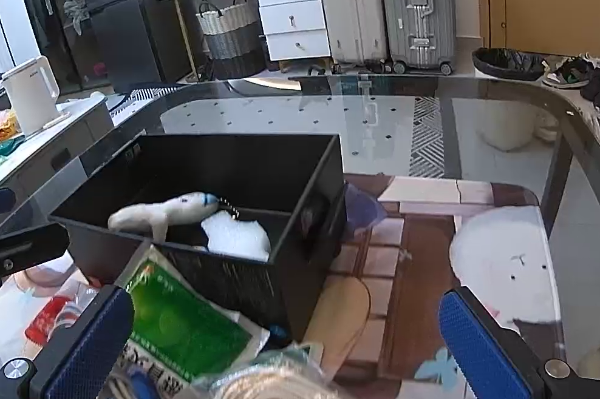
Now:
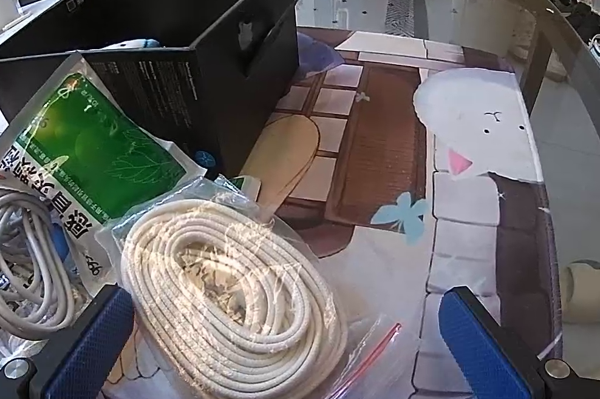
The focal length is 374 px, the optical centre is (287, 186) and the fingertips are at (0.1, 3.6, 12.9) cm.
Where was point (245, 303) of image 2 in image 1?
out of view
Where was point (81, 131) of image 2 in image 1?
[162, 311]
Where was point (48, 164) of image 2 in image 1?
[141, 341]
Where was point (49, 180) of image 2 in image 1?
[143, 355]
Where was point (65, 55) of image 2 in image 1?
[139, 240]
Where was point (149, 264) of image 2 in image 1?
out of view
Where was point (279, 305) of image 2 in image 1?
out of view
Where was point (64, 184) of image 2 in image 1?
[156, 357]
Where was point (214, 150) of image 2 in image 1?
[284, 323]
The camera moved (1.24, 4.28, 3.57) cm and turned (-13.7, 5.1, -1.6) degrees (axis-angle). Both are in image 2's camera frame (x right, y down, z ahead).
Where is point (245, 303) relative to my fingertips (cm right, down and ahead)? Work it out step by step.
Match in image 1: out of view, so can't triangulate
Estimated depth ≈ 11.1 cm
Right of the camera = (x - centre x) × depth / focal length = (245 - 287) × 11.1 / 374 = -1.2 cm
Down from the camera = (y - centre y) × depth / focal length = (303 - 186) × 11.1 / 374 = 3.5 cm
From the fingertips = (right, down, depth) - fingertips = (-1.2, 3.5, 11.1) - (0.1, 3.6, 12.9) = (-1.3, -0.1, -1.8) cm
If I closed now, would that point be between the fingertips? yes
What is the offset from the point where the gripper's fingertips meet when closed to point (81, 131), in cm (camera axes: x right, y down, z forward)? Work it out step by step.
Match in image 1: (162, 311)
Lens distortion: too large to triangulate
Estimated depth ≈ 13.3 cm
Right of the camera ≈ -8.3 cm
Down from the camera ≈ -2.2 cm
From the fingertips = (right, down, depth) - fingertips = (-8.3, -2.2, 13.3) - (0.1, 3.6, 12.9) = (-8.4, -5.8, 0.4) cm
If I closed now, would that point be between the fingertips? no
